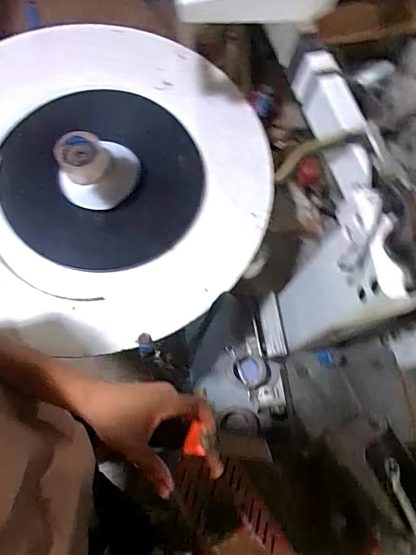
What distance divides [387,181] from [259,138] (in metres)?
0.353

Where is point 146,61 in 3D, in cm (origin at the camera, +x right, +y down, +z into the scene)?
(-14.7, -50.9, 96.1)

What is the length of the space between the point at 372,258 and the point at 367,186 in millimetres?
114

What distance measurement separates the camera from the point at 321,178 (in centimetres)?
99.1

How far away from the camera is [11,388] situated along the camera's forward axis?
0.461 meters

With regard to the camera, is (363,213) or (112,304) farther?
(112,304)

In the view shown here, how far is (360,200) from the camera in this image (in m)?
0.606

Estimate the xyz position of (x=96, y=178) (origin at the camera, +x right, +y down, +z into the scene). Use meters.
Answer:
(-0.230, -0.203, 0.821)

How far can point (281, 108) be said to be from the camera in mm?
895

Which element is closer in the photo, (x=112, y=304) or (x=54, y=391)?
(x=54, y=391)

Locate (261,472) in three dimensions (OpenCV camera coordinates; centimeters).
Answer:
(9.1, 34.0, 69.2)

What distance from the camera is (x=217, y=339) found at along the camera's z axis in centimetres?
101.2

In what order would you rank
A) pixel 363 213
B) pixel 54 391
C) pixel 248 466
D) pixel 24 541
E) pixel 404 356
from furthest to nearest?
1. pixel 404 356
2. pixel 248 466
3. pixel 363 213
4. pixel 54 391
5. pixel 24 541

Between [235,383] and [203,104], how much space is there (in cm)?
65.4

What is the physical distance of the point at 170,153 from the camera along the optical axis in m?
0.850

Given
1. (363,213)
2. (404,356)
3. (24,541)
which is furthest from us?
(404,356)

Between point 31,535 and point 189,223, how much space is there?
578 mm

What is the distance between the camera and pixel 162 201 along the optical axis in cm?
82.2

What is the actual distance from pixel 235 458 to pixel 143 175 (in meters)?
0.583

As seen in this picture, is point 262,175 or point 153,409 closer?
point 153,409

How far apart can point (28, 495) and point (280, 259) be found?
89.3 cm

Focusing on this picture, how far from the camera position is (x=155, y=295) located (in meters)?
0.745

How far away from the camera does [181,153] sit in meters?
0.854
